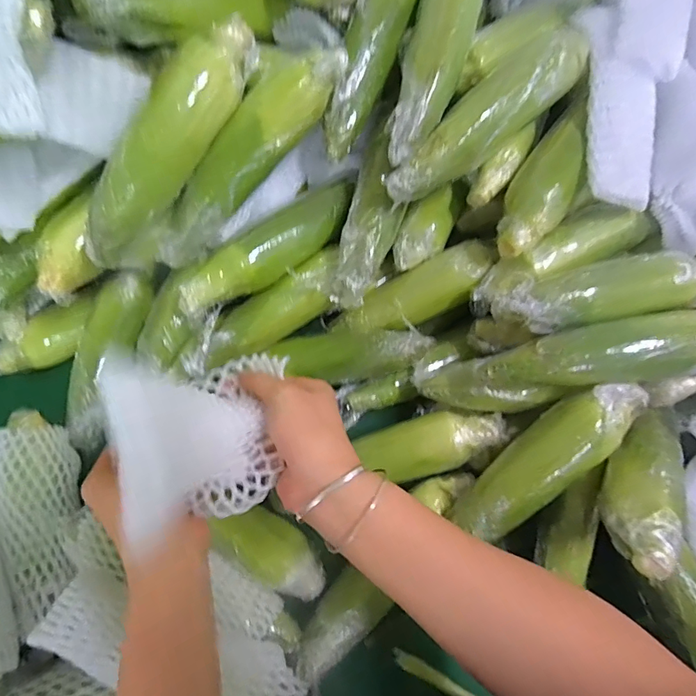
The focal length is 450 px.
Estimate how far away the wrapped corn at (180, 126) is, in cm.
37.8
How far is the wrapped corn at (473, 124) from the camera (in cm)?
40.6
